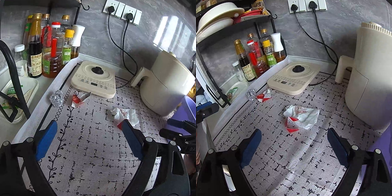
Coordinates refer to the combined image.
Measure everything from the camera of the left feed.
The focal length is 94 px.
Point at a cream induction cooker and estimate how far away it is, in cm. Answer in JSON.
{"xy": [95, 78], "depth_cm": 36.7}
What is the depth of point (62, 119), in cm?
24.0
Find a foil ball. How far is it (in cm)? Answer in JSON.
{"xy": [57, 99], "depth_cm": 24.1}
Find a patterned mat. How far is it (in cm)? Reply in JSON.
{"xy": [89, 150], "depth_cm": 19.5}
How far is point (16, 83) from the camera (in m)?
0.113
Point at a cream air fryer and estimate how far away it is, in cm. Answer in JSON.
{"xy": [167, 83], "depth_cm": 25.9}
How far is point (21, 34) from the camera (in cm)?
24.4
